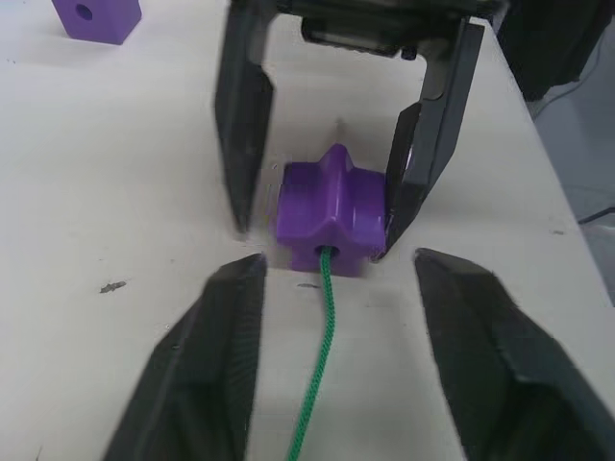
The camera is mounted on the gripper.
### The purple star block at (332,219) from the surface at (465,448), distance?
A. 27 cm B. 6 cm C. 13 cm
B

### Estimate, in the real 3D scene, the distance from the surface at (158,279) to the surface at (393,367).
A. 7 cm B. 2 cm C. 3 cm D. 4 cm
A

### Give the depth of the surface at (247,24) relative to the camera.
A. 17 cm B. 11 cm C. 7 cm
B

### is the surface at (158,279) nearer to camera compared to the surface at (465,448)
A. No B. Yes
A

